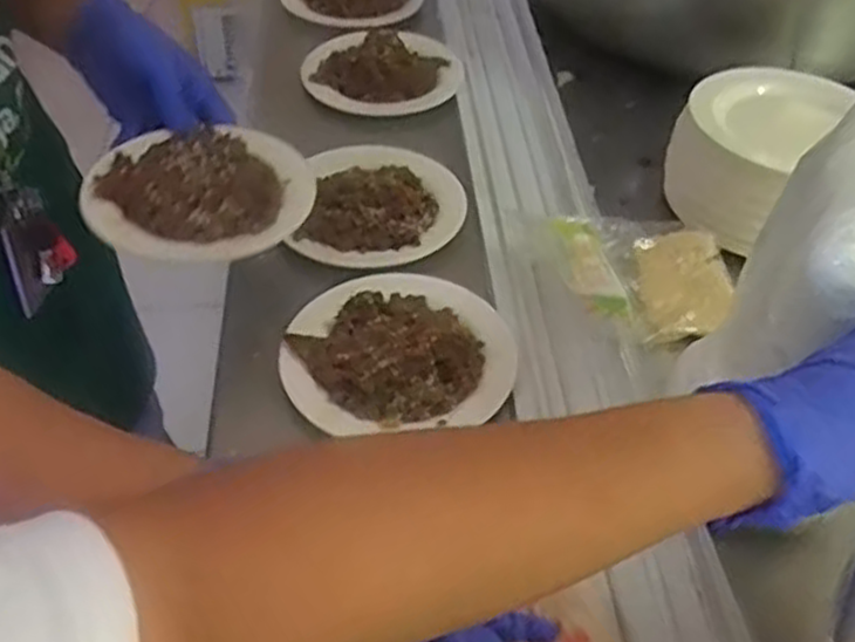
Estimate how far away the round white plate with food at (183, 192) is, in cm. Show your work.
Endpoints: (79, 192), (315, 192)
Real size ≈ 15.6 cm
Size in the image = 315 - 79 = 236 px
Focal length ≈ 880 px
Distance = focal length · real size / size in the image = 880 · 15.6 / 236 = 58.2 cm
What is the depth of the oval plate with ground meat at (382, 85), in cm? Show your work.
Endpoints: (300, 73), (463, 73)
Real size ≈ 15.5 cm
Size in the image = 463 - 300 = 163 px
Distance = focal length · real size / size in the image = 880 · 15.5 / 163 = 83.7 cm
